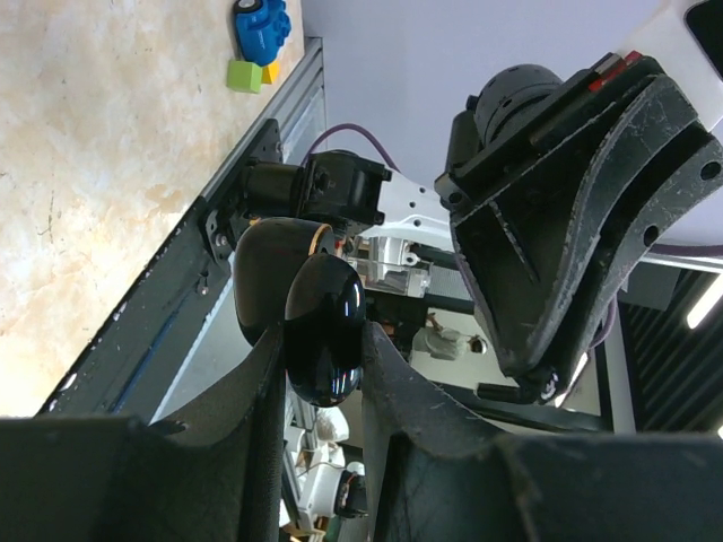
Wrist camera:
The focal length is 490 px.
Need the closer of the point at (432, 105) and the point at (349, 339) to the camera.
The point at (349, 339)
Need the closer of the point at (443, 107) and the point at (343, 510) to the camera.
The point at (443, 107)
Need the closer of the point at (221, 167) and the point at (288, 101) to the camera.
The point at (221, 167)
